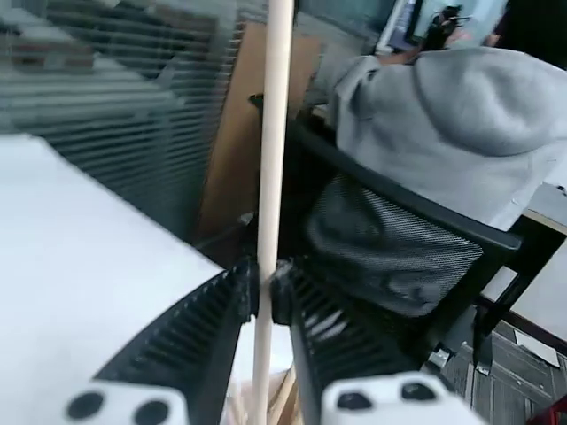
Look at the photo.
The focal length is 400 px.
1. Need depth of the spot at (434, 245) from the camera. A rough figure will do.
0.60 m
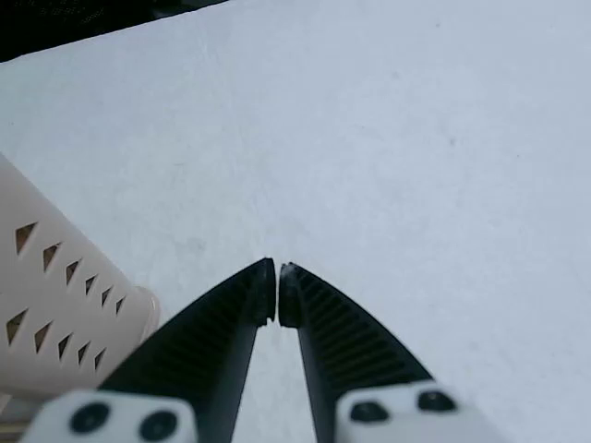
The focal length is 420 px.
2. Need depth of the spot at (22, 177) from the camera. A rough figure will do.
0.14 m
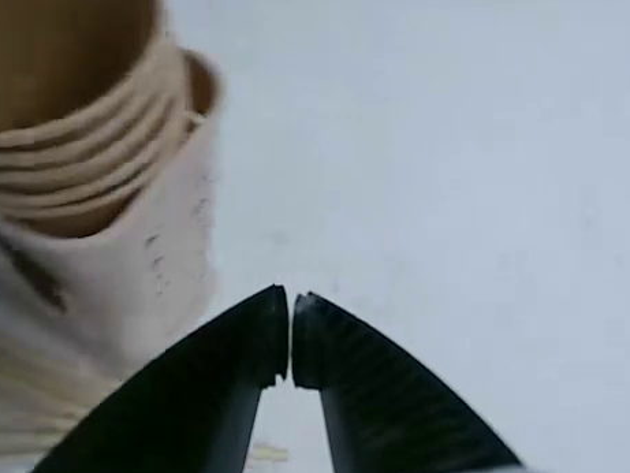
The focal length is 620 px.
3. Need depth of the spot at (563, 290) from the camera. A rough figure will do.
0.35 m
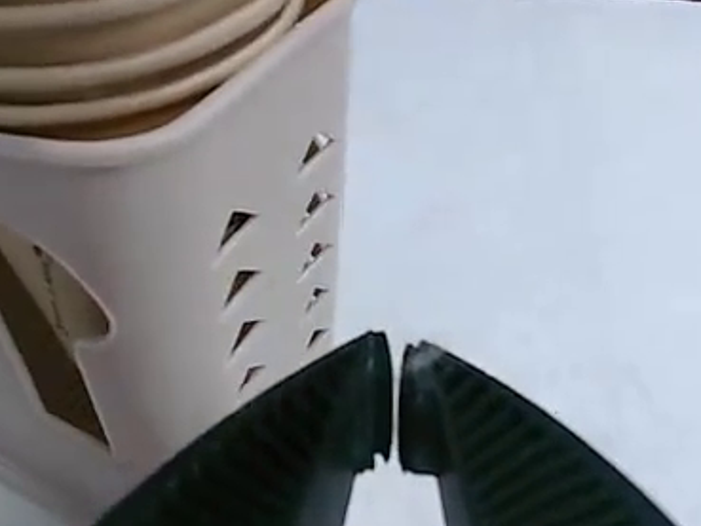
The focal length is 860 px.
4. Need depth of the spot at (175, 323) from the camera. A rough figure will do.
0.17 m
